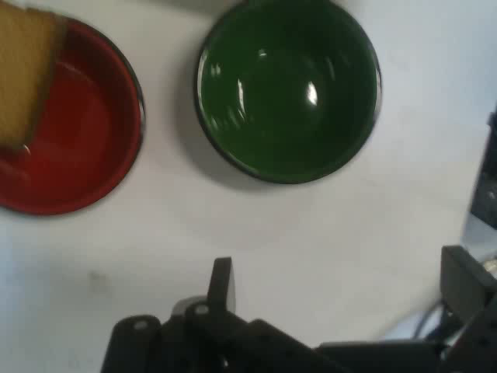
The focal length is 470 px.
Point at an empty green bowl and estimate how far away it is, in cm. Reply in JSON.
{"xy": [286, 90], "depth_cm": 42.5}
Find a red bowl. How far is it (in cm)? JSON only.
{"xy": [78, 148], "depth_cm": 40.5}
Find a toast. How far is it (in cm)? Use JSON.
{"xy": [24, 74], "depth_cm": 33.5}
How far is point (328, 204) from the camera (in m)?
0.455
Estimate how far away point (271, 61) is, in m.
0.419
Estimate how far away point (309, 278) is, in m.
0.459
